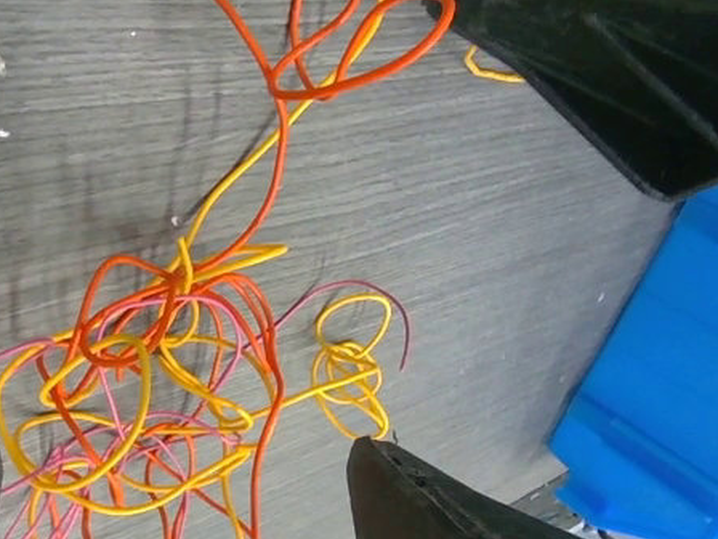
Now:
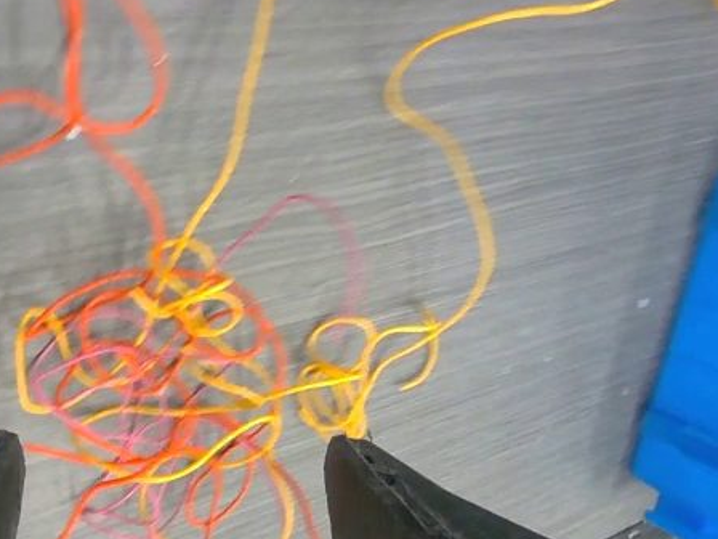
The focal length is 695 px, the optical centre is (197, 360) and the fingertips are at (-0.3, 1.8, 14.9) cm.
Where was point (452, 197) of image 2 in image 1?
[452, 200]
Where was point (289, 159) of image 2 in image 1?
[283, 162]
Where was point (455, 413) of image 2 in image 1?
[408, 414]
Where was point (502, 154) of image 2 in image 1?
[512, 152]
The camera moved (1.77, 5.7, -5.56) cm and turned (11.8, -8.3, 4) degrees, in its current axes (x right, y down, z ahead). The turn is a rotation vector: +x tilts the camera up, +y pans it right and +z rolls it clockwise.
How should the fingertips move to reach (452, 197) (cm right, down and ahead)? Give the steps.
Match in image 1: (452, 200)
Lens distortion: small
With the camera's turn undone = (452, 200) rotated by (-11.8, 8.3, -4) degrees = (557, 319)
Shift in y = 319 − 197 = 122 px
Pixels from centre = 319 − 360 = -41 px
Depth = (focal length × move down − pixels from centre × move ahead) / shift = (695 × 5.7 − (-41) × (-5.56)) / 122 = (3961.5 − 227.96) / 122 = 3733.54 / 122 = 30.6 cm
Right of the camera = (x − centre x) × depth / focal length = (452 − 197) × 30.6 / 695 = 11.2 cm
Down from the camera = (y − centre y) × depth / focal length = (197 − 360) × 30.6 / 695 = -7.2 cm
From the fingertips = (right, down, depth) − fingertips = (11.2, -7.2, 30.6) − (-0.3, 1.8, 14.9) = (11.5, -9.0, 15.7) cm
Would the fingertips close on that exact spot? no
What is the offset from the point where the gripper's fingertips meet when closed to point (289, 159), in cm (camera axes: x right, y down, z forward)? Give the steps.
Match in image 1: (283, 162)
Lens distortion: small
With the camera's turn undone = (283, 162) rotated by (-11.8, 8.3, -4) degrees = (374, 298)
Shift in y = 298 − 159 = 139 px
Pixels from centre = 298 − 360 = -62 px
Depth = (focal length × move down − pixels from centre × move ahead) / shift = (695 × 5.7 − (-62) × (-5.56)) / 139 = (3961.5 − 344.72) / 139 = 3616.78 / 139 = 26.0 cm
Right of the camera = (x − centre x) × depth / focal length = (289 − 197) × 26.0 / 695 = 3.4 cm
Down from the camera = (y − centre y) × depth / focal length = (159 − 360) × 26.0 / 695 = -7.5 cm
From the fingertips = (right, down, depth) − fingertips = (3.4, -7.5, 26.0) − (-0.3, 1.8, 14.9) = (3.7, -9.3, 11.1) cm
Would the fingertips close on that exact spot? no
